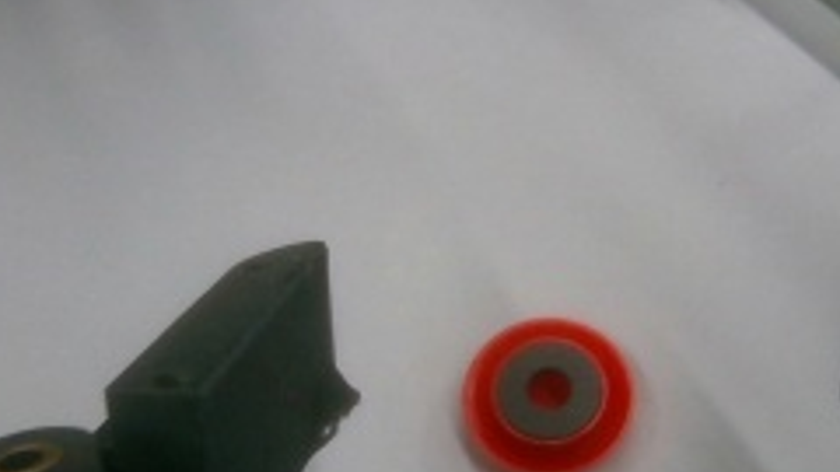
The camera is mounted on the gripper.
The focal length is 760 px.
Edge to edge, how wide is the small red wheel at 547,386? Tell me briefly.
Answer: I'd say 2.8 centimetres.
